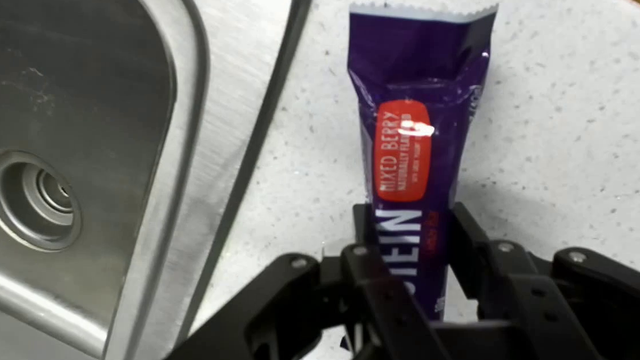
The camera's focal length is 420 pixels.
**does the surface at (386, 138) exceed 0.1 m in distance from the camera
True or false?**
True

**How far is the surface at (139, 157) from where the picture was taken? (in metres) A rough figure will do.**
Depth: 0.38 m.

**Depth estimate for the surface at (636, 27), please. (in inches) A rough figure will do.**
It's about 6 in away.

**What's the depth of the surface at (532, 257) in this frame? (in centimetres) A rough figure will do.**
Estimated at 13 cm.

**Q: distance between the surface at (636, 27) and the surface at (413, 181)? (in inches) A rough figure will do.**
It comes to 4 in.

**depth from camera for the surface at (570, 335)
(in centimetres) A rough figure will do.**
Looks like 8 cm.

